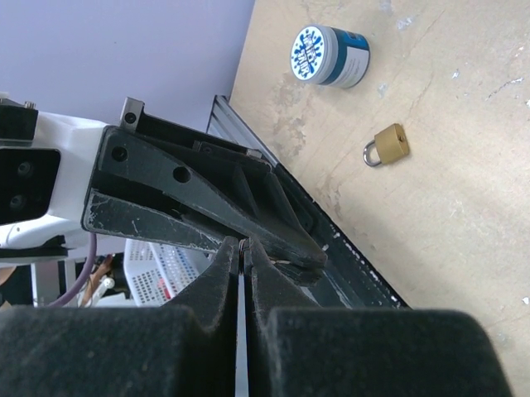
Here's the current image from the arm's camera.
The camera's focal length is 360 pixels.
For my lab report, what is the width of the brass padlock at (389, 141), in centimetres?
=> My estimate is 3.7 cm.
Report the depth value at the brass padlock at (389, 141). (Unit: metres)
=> Estimated at 0.391 m.
